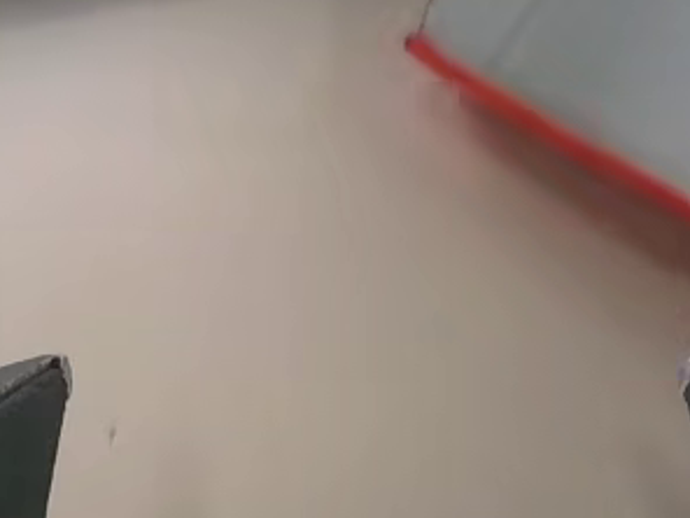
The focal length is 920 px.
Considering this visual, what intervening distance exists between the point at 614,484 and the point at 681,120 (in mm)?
73

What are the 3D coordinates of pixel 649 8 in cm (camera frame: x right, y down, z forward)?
(5.7, -4.7, 18.1)

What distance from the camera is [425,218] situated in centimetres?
17.4

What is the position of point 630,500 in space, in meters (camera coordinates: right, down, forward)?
(0.038, 0.032, 0.123)

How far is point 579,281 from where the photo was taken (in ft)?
0.511

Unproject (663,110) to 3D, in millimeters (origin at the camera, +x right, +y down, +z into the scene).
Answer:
(57, -26, 171)

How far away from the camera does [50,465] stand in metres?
0.097

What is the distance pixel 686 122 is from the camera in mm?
167

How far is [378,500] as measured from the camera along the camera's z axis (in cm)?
12.8

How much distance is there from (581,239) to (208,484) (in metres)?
0.077

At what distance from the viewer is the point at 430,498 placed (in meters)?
0.127

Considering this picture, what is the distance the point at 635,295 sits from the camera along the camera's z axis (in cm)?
15.1

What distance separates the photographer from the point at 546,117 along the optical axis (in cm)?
17.8

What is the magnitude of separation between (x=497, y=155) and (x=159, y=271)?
0.070 metres

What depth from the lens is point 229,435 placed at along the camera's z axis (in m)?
0.139
